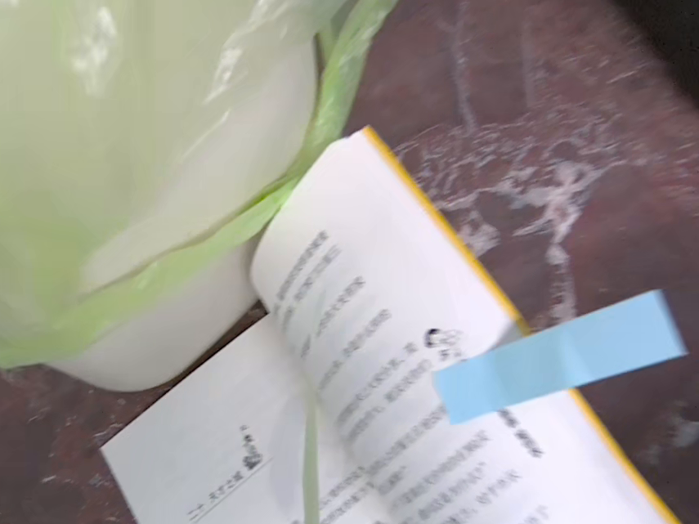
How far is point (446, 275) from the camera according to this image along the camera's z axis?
8.20 inches

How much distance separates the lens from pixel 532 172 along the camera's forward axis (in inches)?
13.55

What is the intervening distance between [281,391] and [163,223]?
13.7 cm

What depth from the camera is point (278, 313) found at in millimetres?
242

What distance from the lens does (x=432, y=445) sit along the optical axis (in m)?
0.20

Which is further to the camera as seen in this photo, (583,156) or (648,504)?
(583,156)

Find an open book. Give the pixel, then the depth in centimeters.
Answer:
[377, 470], 21.5 centimeters

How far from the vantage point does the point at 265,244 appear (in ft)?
0.78

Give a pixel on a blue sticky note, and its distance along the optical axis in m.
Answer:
(561, 353), 0.179 m

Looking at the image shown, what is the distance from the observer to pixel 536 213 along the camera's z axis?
1.090 feet

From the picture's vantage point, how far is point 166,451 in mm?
283

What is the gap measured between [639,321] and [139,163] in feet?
0.49

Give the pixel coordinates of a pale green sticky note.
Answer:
[311, 503]

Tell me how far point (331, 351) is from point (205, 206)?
2.91 inches

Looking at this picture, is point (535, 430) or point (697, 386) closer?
point (535, 430)

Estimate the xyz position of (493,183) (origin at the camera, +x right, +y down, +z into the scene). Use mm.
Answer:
(85, -43, 343)

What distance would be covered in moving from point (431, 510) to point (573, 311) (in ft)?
0.49

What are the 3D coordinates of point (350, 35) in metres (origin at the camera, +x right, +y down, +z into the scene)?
(-0.001, -0.083, 0.226)

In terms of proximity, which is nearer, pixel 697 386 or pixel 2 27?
pixel 2 27

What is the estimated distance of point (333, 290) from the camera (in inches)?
8.66
